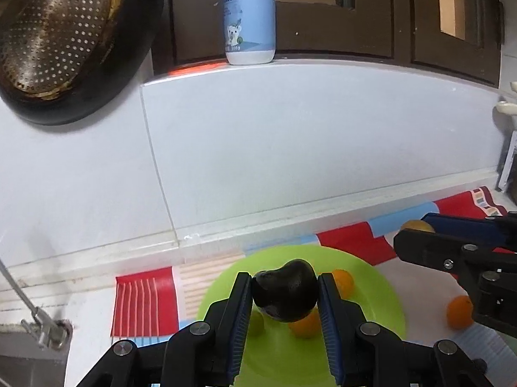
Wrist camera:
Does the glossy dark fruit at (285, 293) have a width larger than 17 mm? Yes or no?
yes
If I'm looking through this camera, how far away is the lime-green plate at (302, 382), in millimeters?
202 mm
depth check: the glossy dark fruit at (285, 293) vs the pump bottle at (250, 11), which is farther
the pump bottle
